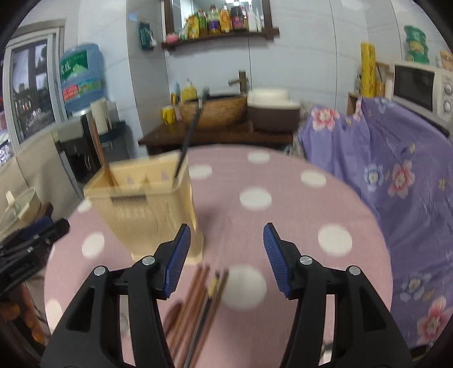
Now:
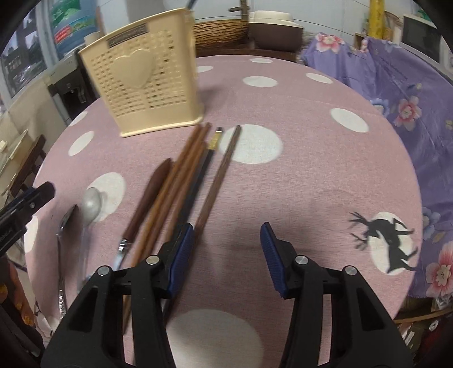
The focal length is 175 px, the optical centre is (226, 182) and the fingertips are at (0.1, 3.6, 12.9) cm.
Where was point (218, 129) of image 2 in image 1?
[216, 273]
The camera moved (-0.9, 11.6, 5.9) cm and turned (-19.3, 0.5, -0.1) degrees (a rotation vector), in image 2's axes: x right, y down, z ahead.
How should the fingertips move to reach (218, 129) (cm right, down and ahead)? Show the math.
In image 1: (216, 273)
Lens distortion: too large to triangulate
Depth by eye: about 20.5 cm
Right of the camera: about -1.0 cm
Down from the camera: about -6.5 cm
Offset = (right, down, depth) - fingertips = (-1.0, -6.5, 20.5) - (0.1, 3.6, 12.9) = (-1.1, -10.1, 7.6) cm
Between the fingers? no
